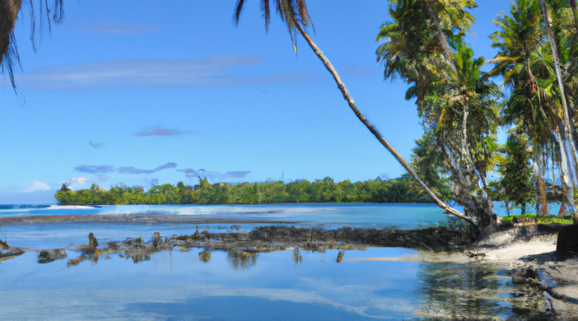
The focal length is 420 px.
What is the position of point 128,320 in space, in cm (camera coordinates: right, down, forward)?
(-301, 301, 795)

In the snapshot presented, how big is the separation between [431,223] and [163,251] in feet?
86.9

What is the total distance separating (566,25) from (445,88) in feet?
20.9

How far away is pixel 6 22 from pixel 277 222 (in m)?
33.1

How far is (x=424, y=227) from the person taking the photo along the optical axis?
3069 cm

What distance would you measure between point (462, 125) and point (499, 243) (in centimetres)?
520

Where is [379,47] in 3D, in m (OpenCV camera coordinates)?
(5.89, -7.34, 27.47)

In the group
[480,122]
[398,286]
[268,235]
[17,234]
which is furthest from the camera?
[17,234]

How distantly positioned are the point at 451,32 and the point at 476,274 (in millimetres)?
15509

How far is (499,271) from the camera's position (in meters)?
11.8

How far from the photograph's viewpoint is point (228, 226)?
1230 inches

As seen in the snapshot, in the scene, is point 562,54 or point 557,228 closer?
point 557,228

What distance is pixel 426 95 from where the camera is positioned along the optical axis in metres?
20.3

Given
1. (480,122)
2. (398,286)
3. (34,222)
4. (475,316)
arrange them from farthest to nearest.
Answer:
(34,222)
(480,122)
(398,286)
(475,316)

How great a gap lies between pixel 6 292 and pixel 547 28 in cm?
1962

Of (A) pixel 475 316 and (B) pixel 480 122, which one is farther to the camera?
(B) pixel 480 122

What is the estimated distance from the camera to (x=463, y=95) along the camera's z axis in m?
18.5

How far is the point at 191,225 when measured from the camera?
33969 mm

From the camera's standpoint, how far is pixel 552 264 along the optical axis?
10.8m

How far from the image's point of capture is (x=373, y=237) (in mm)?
21844

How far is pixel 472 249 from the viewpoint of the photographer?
16828 mm

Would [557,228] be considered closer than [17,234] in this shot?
Yes

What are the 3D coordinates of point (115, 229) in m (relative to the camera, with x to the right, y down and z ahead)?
(-12.69, 5.04, 30.97)
